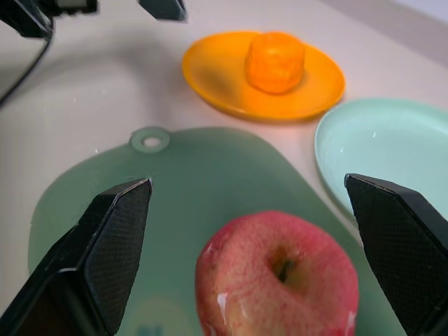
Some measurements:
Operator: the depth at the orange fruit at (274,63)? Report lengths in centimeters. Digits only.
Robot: 30.6
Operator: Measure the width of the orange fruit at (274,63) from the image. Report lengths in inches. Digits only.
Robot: 2.7
